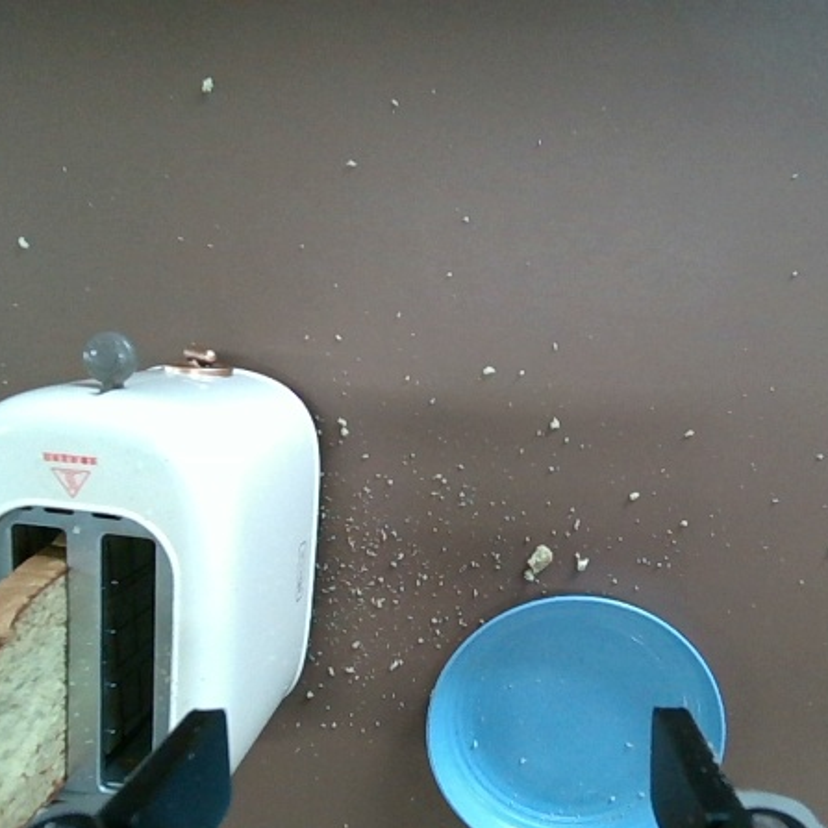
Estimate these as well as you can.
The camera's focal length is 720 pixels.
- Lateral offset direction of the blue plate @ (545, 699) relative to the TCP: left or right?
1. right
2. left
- 1
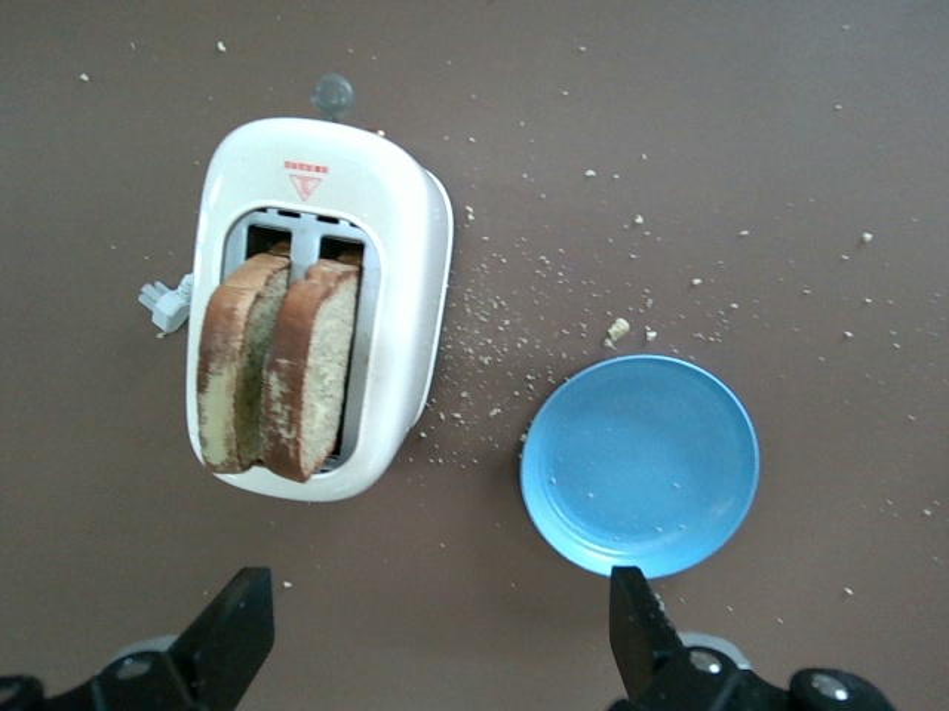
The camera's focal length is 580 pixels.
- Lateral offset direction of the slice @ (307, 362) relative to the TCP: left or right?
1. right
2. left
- 2
